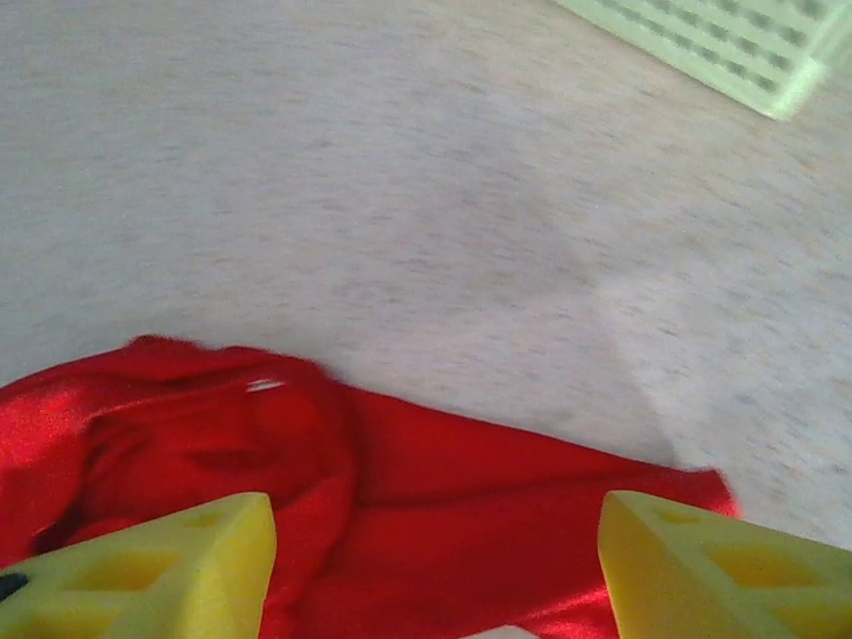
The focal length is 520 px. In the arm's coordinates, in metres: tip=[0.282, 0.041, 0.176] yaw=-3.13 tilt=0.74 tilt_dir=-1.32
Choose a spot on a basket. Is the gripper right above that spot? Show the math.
Basket: pixel (726, 45)
Spot straight below the gripper: (507, 482)
Gap right in the picture ~ 0.112 m
Gap up in the picture ~ 0.195 m
Picture right, in the arm's axes = (cos(yaw), sin(yaw)) = (cos(-3.13), sin(-3.13)) = (-1.000, -0.012)
Picture up, in the arm's axes = (-sin(yaw), cos(yaw)) = (0.012, -1.000)
Move = gap right * picture right + gap up * picture up = 0.112 * (-1.000, -0.012) + 0.195 * (0.012, -1.000) = (-0.110, -0.196) m
Target = tip + move = (0.282, 0.041) + (-0.110, -0.196) = (0.172, -0.155) m
Distance to move = sqrt((-0.110)**2 + (-0.196)**2) = 0.225 m
Lined up (within 0.02 m)? 0.225 >= 0.02, so no
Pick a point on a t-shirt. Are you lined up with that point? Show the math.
T-shirt: pixel (439, 521)
Spot straight below the gripper: (507, 482)
Gap right in the picture ~ -0.032 m
Gap up in the picture ~ -0.019 m
Picture right, in the arm's axes = (cos(yaw), sin(yaw)) = (cos(-3.13), sin(-3.13)) = (-1.000, -0.012)
Picture up, in the arm's axes = (-sin(yaw), cos(yaw)) = (0.012, -1.000)
Move = gap right * picture right + gap up * picture up = -0.032 * (-1.000, -0.012) + (-0.019) * (0.012, -1.000) = (0.032, 0.019) m
Target = tip + move = (0.282, 0.041) + (0.032, 0.019) = (0.314, 0.060) m
Distance to move = sqrt(0.032**2 + 0.019**2) = 0.037 m
Lined up (within 0.02 m)? 0.037 >= 0.02, so no
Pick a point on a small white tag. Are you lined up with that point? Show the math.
Small white tag: pixel (264, 386)
Spot straight below the gripper: (507, 482)
Gap right in the picture ~ -0.117 m
Gap up in the picture ~ 0.045 m
Picture right, in the arm's axes = (cos(yaw), sin(yaw)) = (cos(-3.13), sin(-3.13)) = (-1.000, -0.012)
Picture up, in the arm's axes = (-sin(yaw), cos(yaw)) = (0.012, -1.000)
Move = gap right * picture right + gap up * picture up = -0.117 * (-1.000, -0.012) + 0.045 * (0.012, -1.000) = (0.118, -0.044) m
Target = tip + move = (0.282, 0.041) + (0.118, -0.044) = (0.400, -0.003) m
Distance to move = sqrt(0.118**2 + (-0.044)**2) = 0.126 m
Lined up (within 0.02 m)? 0.126 >= 0.02, so no
